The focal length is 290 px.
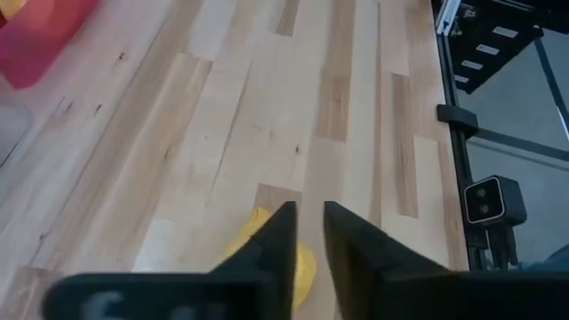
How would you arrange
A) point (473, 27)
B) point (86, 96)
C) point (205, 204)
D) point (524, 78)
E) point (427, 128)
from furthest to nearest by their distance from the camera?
point (524, 78) → point (473, 27) → point (427, 128) → point (86, 96) → point (205, 204)

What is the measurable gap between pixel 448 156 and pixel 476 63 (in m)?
0.392

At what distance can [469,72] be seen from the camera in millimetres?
638

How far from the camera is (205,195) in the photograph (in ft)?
0.915

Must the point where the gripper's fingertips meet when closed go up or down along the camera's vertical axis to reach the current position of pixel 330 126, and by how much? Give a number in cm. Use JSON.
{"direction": "up", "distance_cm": 6.3}

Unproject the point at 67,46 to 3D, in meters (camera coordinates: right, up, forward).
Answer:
(-0.250, 0.133, 0.325)

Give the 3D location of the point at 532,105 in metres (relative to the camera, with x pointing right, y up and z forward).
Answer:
(1.459, 0.343, 1.691)

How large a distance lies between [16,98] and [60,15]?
99 mm

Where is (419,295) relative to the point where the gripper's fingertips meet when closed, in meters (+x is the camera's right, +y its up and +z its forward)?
(0.011, -0.002, -0.065)

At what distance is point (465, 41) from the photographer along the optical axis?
57.9 cm

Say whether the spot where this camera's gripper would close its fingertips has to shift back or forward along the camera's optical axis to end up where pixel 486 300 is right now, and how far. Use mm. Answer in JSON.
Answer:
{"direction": "back", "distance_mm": 73}

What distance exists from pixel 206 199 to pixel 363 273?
23.1cm

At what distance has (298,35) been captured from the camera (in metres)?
0.408

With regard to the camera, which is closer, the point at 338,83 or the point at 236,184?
the point at 236,184

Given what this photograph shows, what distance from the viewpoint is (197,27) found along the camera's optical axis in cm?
37.8

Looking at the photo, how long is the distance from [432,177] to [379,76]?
0.517 ft

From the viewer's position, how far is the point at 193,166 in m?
0.289

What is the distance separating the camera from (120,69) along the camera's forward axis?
325 millimetres

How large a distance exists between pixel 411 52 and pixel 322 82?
6.68 inches

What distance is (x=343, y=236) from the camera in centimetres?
7.9

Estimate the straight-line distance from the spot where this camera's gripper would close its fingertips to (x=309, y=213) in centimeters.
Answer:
18.4

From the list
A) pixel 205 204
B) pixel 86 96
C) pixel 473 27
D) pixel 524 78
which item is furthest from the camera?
pixel 524 78

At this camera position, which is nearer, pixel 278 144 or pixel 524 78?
pixel 278 144

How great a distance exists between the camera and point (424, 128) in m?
0.372

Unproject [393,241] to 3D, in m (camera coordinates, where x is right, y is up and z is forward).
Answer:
(0.027, -0.020, 0.073)

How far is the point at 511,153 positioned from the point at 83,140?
1.810m

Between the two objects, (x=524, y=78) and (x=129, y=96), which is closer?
(x=129, y=96)
